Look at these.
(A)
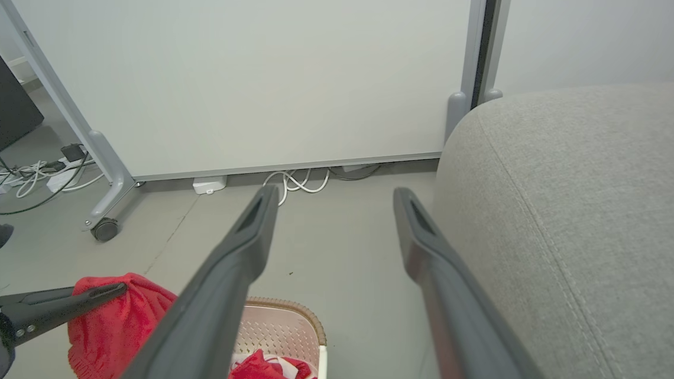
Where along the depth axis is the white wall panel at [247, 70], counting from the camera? approximately 65.1 cm
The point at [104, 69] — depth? approximately 66.3 cm
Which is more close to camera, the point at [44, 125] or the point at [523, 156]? the point at [523, 156]
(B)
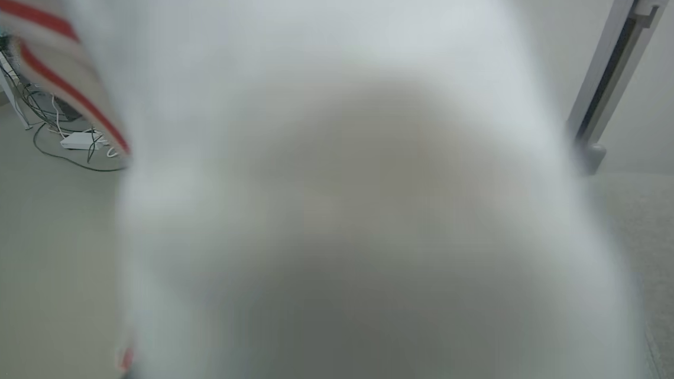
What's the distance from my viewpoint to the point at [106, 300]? approximately 67.2 cm
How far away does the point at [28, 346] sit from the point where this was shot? approximately 59.6 cm
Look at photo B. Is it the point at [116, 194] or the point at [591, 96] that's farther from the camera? the point at [116, 194]
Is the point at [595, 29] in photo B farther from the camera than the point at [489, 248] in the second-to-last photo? yep
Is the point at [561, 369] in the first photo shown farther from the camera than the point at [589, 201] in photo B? nope
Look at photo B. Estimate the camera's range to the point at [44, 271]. approximately 75.0 cm
